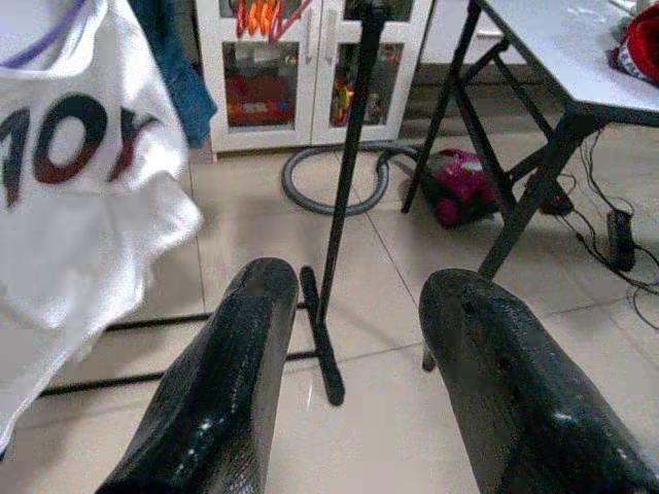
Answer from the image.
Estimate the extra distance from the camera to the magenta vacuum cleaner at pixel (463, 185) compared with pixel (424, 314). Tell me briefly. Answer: Estimated 109.5 centimeters.
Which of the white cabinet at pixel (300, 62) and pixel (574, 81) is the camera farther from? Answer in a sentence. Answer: It's the white cabinet at pixel (300, 62).
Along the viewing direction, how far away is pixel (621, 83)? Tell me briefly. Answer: Roughly 53.2 centimeters from the viewpoint.
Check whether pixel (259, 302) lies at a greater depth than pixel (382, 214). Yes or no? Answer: No
